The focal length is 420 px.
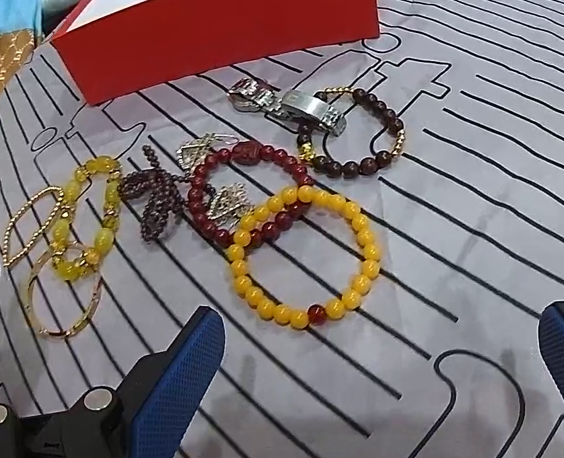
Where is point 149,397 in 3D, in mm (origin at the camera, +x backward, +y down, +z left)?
(-83, 36, 30)

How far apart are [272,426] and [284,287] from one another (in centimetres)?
5.9

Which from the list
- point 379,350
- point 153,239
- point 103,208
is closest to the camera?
point 379,350

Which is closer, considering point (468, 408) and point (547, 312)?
point (547, 312)

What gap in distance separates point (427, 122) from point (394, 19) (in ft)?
0.359

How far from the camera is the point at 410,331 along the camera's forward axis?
151 millimetres

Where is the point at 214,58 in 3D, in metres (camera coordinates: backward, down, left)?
(-0.264, -0.113, 0.050)

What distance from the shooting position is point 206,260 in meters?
0.194

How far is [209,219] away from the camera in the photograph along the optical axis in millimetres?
199

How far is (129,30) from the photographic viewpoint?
9.42 inches

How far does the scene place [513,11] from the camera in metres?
0.238

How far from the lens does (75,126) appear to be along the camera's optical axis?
29.0 cm

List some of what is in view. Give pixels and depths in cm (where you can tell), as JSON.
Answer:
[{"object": "yellow stone bracelet", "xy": [88, 228]}, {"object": "silver watch band", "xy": [290, 103]}, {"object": "orange bead bracelet", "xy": [307, 258]}, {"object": "brown bead bracelet", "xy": [361, 144]}, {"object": "open red box", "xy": [226, 16], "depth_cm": 23.4}, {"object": "dark purple strand", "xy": [155, 201]}]

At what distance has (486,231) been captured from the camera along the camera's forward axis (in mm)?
162

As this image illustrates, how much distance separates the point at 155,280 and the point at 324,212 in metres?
0.088

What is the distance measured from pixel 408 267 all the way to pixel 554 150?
0.097 m

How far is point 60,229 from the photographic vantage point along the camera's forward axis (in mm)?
224

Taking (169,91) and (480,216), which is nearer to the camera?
(480,216)
